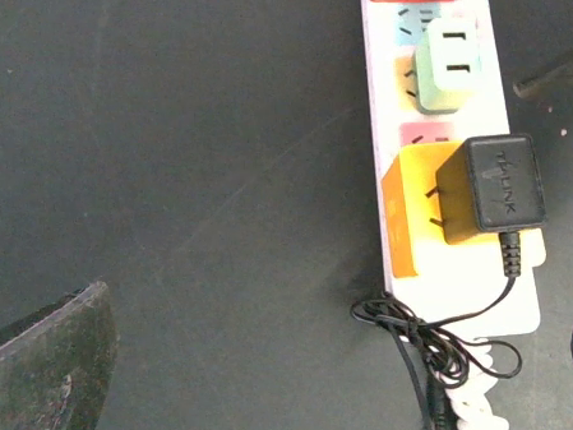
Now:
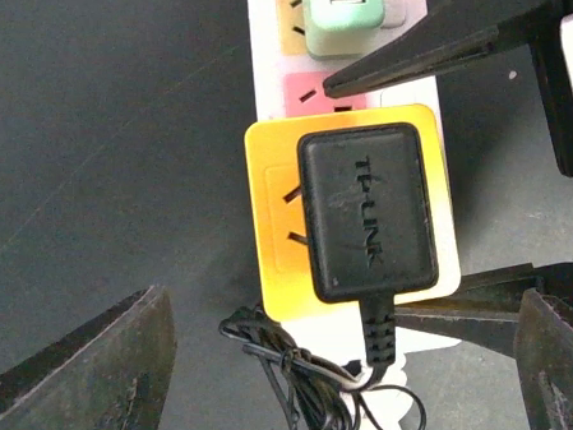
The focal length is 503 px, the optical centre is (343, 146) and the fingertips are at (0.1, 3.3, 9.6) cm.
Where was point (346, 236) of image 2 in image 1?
[494, 195]
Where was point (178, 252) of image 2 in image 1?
[311, 257]
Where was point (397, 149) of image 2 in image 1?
[521, 147]
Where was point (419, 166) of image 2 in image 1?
[533, 158]
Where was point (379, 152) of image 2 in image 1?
[510, 148]
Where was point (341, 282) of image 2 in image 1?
[492, 221]
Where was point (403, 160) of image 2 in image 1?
[525, 153]
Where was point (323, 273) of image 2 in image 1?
[482, 214]
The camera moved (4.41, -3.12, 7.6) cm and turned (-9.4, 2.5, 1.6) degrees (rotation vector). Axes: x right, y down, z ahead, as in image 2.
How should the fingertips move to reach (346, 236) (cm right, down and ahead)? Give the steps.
Match in image 1: (494, 195)
Lens distortion: small
Without the rotation = (494, 195) rotated by (9.4, -2.5, -1.6) degrees = (470, 108)
Parallax in y = 108 - 236 = -128 px
Pixels from centre = 108 - 146 = -38 px
Depth = (focal length * move down - pixels from centre * move ahead) / parallax = (503 * (-3.12) - (-38) * 7.6) / (-128) = (-1569.36 - (-288.8)) / (-128) = -1280.56 / (-128) = 10.0 cm
Right of the camera = (x - centre x) * depth / focal length = (346 - 343) * 10.0 / 503 = 0.1 cm
Down from the camera = (y - centre y) * depth / focal length = (236 - 146) * 10.0 / 503 = 1.8 cm
From the fingertips = (right, down, depth) - fingertips = (0.1, 1.8, 10.0) - (0.1, 3.3, 9.6) = (0.0, -1.5, 0.4) cm
Between the fingers? maybe
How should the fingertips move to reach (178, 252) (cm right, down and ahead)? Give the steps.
Match in image 1: (311, 257)
Lens distortion: small
Without the rotation = (311, 257) rotated by (9.4, -2.5, -1.6) degrees = (292, 174)
Parallax in x = 292 - 178 = 114 px
Pixels from centre = 292 - 343 = -51 px
Depth = (focal length * move right - pixels from centre * move ahead) / parallax = (503 * 4.41 - (-51) * 7.6) / 114 = (2218.23 - (-387.6)) / 114 = 2605.83 / 114 = 22.9 cm
Right of the camera = (x - centre x) * depth / focal length = (178 - 343) * 22.9 / 503 = -7.5 cm
Down from the camera = (y - centre y) * depth / focal length = (252 - 146) * 22.9 / 503 = 4.8 cm
From the fingertips = (right, down, depth) - fingertips = (-7.5, 4.8, 22.9) - (0.1, 3.3, 9.6) = (-7.6, 1.5, 13.3) cm
Between the fingers? no
